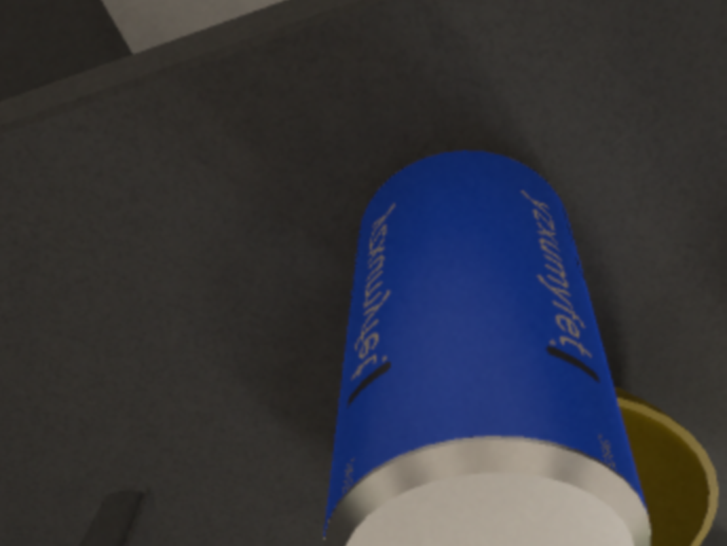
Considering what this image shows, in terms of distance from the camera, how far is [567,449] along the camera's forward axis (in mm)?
143

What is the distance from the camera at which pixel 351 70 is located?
0.753 feet

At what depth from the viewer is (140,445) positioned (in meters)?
0.321

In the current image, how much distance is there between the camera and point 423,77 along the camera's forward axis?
0.751ft

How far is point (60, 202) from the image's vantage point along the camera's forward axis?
260 millimetres
